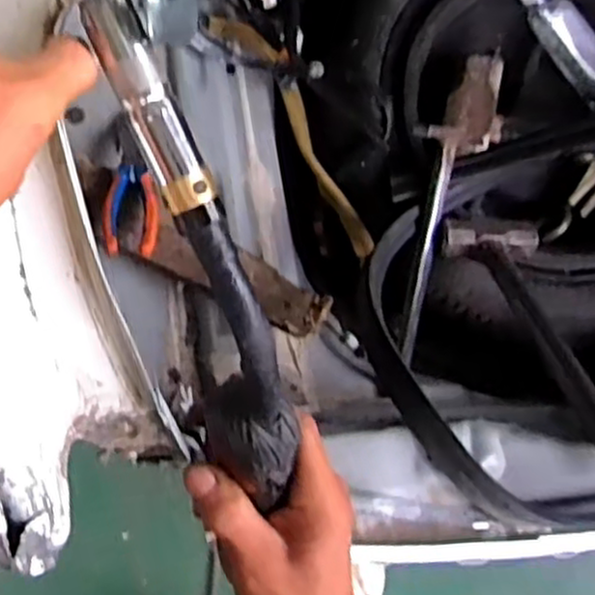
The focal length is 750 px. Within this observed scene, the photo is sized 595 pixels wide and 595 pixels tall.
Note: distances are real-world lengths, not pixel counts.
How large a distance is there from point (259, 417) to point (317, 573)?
96 millimetres

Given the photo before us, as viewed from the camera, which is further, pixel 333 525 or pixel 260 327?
pixel 333 525

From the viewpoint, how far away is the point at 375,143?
0.82 m

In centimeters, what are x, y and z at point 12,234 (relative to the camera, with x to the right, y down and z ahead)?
(-12.5, -2.8, 32.0)

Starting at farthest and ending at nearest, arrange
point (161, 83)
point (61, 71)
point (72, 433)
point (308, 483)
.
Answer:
point (308, 483)
point (72, 433)
point (161, 83)
point (61, 71)

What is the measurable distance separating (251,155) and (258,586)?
56.7 cm

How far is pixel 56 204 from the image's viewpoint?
32.3cm

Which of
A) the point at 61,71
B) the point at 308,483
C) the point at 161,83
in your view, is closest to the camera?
the point at 61,71

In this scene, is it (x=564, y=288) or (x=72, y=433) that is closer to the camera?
(x=72, y=433)

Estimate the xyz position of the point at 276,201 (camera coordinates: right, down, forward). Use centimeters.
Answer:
(-2.5, -11.3, 87.0)

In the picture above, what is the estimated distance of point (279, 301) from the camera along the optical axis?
2.604 feet

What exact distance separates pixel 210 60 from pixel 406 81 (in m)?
0.23

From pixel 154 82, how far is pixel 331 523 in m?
0.24

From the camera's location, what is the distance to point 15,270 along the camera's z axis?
321 mm

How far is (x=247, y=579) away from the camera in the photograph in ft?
1.28

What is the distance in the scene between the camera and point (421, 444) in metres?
0.64

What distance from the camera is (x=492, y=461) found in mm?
657

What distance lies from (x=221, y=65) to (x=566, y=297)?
1.589 ft

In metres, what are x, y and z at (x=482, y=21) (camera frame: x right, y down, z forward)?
(0.239, -0.358, 0.965)

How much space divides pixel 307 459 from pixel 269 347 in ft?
0.29

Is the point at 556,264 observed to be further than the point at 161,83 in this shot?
Yes

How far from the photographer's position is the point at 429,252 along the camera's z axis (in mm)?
834

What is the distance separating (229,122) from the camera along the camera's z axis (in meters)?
0.86
